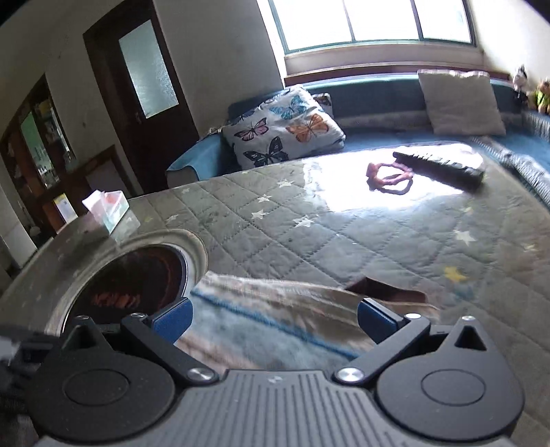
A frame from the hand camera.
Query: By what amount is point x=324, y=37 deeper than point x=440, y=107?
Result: 0.60 m.
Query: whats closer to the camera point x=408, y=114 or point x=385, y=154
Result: Point x=385, y=154.
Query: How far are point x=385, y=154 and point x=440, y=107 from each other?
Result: 1.40 m.
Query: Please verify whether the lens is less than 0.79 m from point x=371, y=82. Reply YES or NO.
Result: NO.
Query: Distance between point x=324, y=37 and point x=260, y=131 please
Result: 1.49 m.
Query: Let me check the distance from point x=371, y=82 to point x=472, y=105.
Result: 0.72 m.
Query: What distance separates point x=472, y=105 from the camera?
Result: 1.12 m.
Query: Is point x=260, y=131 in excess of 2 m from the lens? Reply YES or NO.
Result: NO.
